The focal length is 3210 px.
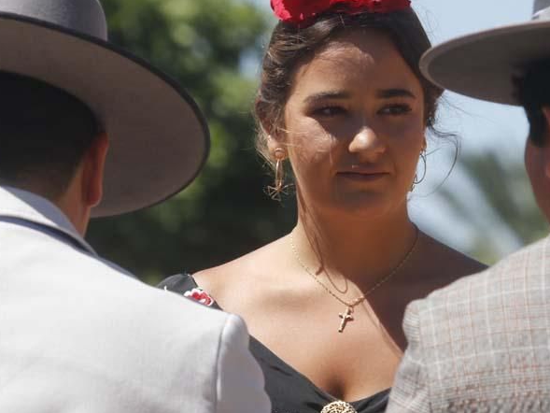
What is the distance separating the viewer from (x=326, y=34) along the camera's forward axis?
876 centimetres

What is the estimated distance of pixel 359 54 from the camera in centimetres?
870

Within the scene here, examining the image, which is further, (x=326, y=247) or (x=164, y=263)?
(x=164, y=263)

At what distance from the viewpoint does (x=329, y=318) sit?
8741 millimetres

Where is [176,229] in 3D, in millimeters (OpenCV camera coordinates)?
(-1034, 241, 33892)

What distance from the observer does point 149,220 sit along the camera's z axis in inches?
1322

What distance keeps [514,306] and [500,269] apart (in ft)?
0.45

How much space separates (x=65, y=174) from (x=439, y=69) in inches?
41.8

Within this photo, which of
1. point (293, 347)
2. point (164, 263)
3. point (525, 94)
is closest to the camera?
point (525, 94)

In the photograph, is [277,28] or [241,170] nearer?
[277,28]

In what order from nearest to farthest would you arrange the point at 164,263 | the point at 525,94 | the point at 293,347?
1. the point at 525,94
2. the point at 293,347
3. the point at 164,263

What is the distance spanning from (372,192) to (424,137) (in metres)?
0.50

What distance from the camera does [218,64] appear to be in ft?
116

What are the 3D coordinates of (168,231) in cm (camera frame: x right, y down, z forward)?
(-112, 26, 3371)

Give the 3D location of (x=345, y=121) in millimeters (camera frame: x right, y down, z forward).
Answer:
(191, -230, 8639)

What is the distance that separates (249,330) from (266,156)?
69cm

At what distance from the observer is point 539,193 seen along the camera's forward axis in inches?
225

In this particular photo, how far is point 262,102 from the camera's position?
30.4ft

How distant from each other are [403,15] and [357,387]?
1.09 meters

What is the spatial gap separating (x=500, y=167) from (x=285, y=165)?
24.7 metres

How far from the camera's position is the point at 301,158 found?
8734 mm

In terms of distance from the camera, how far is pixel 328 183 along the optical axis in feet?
28.4

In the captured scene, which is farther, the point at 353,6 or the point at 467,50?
the point at 353,6
